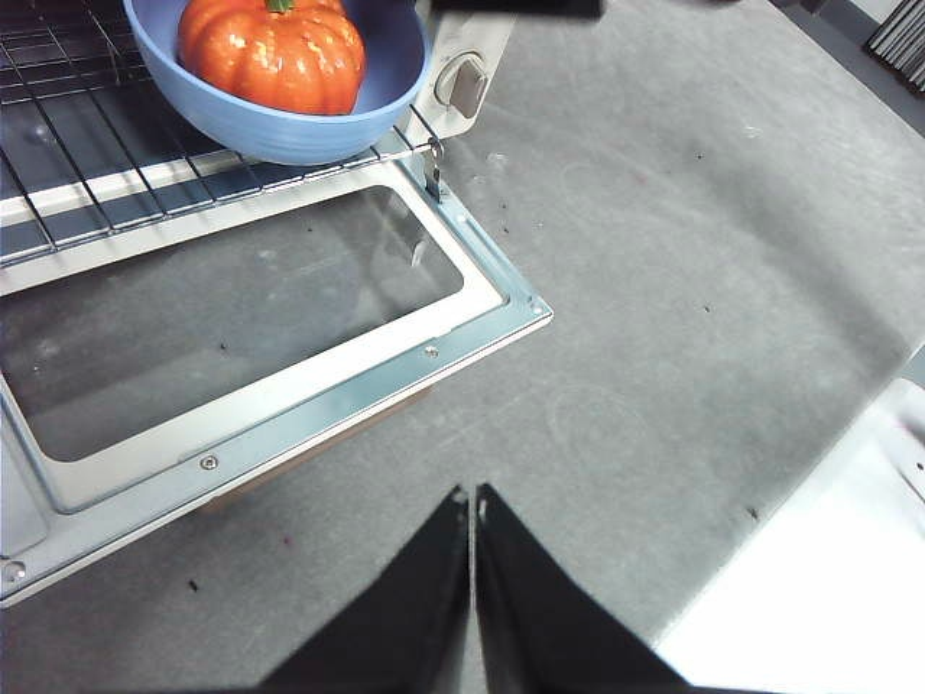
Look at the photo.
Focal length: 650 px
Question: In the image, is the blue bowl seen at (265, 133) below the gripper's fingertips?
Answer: No.

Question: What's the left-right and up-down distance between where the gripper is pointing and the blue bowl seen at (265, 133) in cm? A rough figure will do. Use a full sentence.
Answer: To center the blue bowl on the tool axis, the gripper moves 9 cm to the left and 6 cm up.

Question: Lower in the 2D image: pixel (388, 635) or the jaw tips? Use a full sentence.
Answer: In the 2D image, pixel (388, 635) appears lower than the jaw tips.

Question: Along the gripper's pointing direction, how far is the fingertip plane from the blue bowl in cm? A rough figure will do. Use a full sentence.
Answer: Ignoring sideways offset, the blue bowl is ahead of the fingertips along the tool axis by 19 cm.

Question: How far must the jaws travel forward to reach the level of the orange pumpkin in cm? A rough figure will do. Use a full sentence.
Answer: The along-axis distance from the fingertips to the orange pumpkin works out to 21 cm.

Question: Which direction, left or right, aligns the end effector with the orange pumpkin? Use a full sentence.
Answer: Relative to my fingers, the orange pumpkin is on my left.

